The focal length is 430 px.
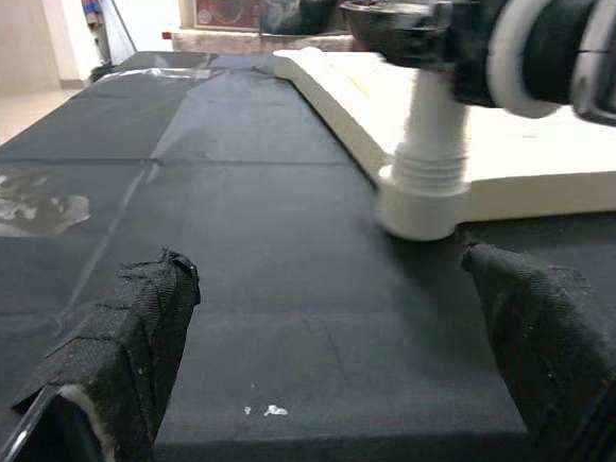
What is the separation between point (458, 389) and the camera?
0.18 m

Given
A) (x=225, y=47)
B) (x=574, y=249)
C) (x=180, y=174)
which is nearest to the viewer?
(x=574, y=249)

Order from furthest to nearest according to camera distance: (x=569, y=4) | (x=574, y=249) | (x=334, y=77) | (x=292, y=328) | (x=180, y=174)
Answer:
(x=334, y=77), (x=180, y=174), (x=574, y=249), (x=292, y=328), (x=569, y=4)

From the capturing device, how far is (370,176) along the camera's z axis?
1.221ft

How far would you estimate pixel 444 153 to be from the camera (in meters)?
0.24

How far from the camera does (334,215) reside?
0.31m

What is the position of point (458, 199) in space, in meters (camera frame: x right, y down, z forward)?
(0.091, -0.019, 0.258)

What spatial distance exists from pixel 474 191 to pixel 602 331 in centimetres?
22.4

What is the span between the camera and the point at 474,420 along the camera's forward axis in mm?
170

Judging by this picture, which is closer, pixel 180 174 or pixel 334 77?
pixel 180 174

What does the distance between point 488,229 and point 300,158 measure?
18.0cm

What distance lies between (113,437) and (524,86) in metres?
0.19

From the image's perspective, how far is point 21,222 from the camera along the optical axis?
277mm

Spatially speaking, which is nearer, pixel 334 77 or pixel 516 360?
pixel 516 360

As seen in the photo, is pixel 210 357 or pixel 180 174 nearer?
pixel 210 357

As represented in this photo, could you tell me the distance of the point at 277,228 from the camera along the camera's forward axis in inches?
11.31

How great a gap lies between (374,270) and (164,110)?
366 millimetres

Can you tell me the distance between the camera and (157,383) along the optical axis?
7.9 cm

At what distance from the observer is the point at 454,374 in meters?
0.19

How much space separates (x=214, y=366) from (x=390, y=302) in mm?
97

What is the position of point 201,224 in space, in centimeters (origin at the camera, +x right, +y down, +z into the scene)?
(-7.2, -0.4, 28.8)

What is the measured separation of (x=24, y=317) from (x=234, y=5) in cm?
115.5

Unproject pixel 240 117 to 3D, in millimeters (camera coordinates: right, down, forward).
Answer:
(-79, -132, 496)
